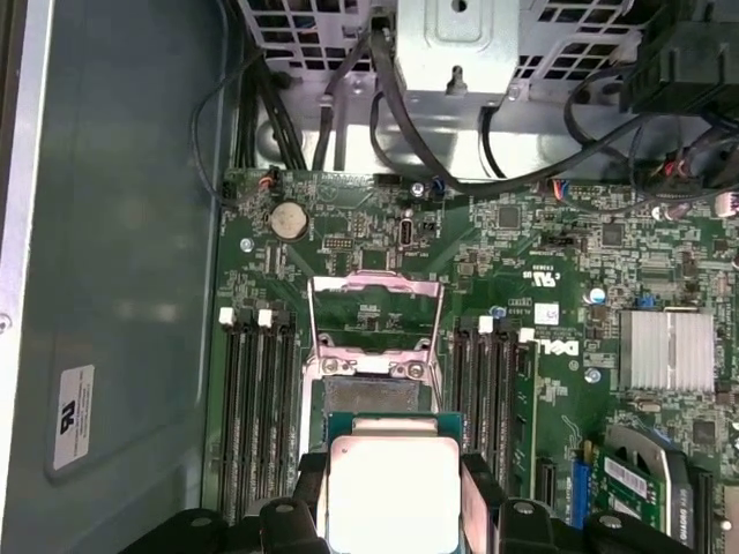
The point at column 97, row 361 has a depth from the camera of 155 mm.
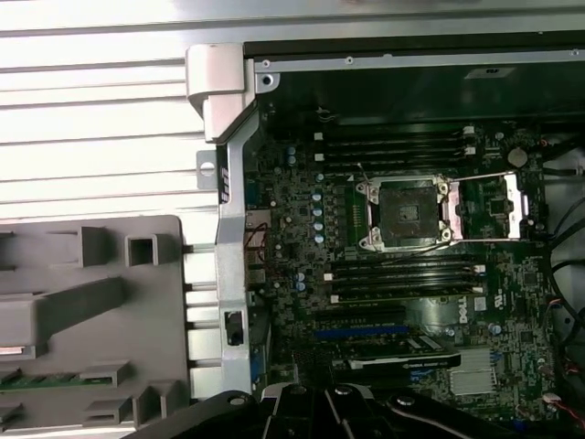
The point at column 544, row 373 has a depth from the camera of 362 mm.
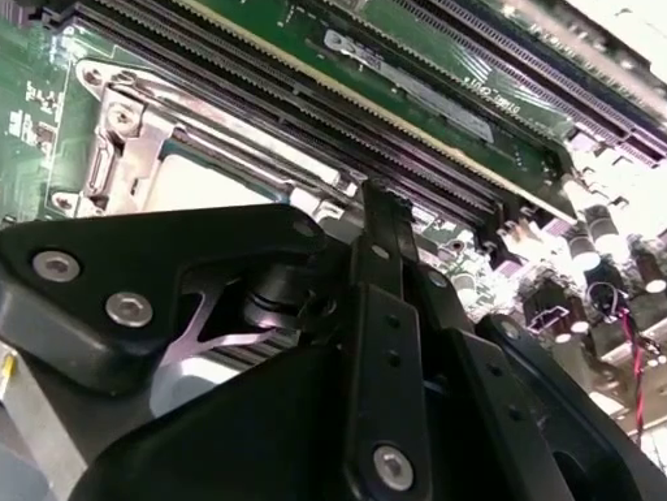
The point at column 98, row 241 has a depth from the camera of 81 mm.
